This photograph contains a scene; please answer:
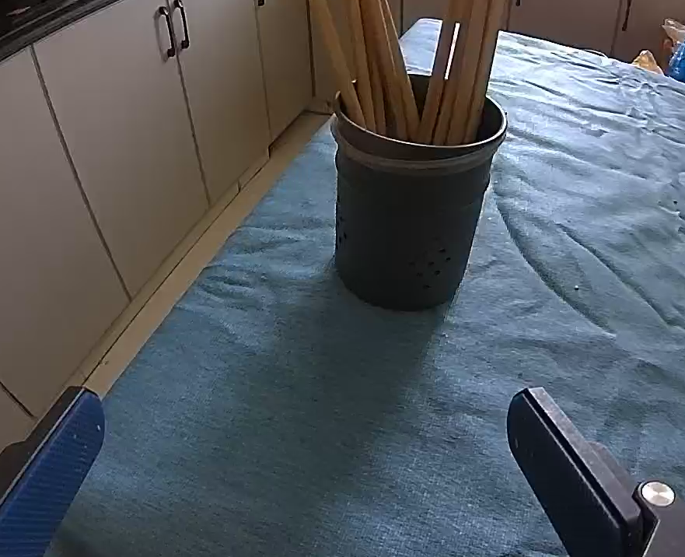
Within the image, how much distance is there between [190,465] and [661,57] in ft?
5.49

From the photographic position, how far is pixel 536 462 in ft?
0.31

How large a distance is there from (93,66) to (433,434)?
3.027ft

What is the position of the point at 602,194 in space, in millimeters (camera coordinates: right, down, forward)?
(205, -62, 331)

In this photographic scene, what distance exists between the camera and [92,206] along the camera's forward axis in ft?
2.99

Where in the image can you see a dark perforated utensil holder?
(411, 215)

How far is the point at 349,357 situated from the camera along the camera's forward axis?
233 millimetres

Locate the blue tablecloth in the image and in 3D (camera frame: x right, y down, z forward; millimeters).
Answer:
(622, 215), at (212, -45, 315)

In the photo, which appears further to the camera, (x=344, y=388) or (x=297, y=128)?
(x=297, y=128)

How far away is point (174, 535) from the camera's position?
0.17 m

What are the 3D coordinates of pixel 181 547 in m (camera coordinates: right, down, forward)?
(-0.063, 0.111, 0.165)

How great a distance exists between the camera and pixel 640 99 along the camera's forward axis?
46.4cm

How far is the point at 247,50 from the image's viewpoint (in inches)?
50.94

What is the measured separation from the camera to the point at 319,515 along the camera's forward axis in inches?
6.99

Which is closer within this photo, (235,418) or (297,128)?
(235,418)

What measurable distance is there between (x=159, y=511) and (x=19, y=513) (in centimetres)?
12.5

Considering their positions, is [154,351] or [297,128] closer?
[154,351]

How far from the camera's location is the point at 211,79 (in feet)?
3.86

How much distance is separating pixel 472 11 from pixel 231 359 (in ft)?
0.69
